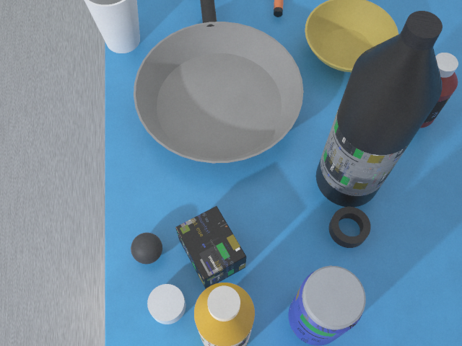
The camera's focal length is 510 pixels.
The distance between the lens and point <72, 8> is 72 in.
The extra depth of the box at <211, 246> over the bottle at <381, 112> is 5 in.
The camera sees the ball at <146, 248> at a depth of 25 in.
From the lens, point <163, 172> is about 28 in away.
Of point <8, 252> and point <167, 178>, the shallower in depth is point <167, 178>.
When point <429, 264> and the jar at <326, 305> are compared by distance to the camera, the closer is the jar at <326, 305>.
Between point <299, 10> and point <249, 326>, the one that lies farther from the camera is point <299, 10>.
